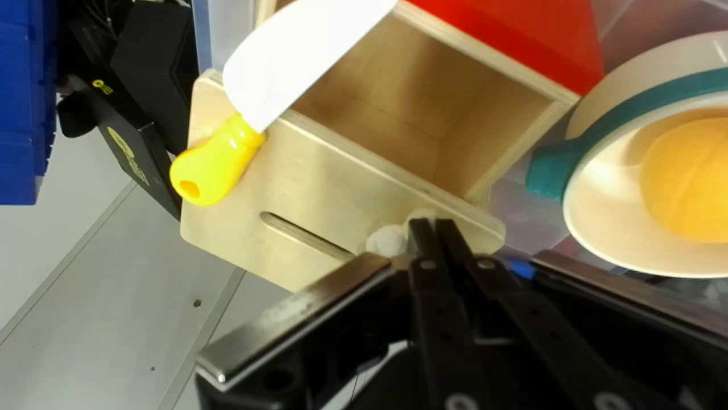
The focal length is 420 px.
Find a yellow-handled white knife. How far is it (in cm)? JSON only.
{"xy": [296, 63], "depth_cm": 14.1}
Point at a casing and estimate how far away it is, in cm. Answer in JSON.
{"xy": [324, 185], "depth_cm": 19.1}
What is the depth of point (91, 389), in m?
1.046
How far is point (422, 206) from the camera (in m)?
0.179
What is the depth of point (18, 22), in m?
0.381
